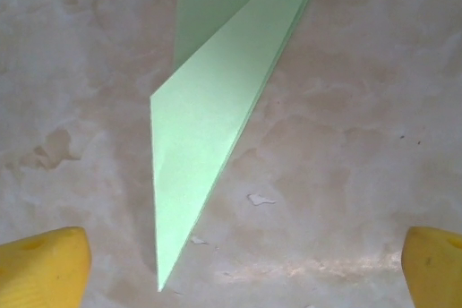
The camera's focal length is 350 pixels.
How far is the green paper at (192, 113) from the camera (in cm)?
20.5
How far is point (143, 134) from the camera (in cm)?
23.4
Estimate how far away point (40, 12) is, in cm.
25.6
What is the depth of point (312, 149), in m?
0.196
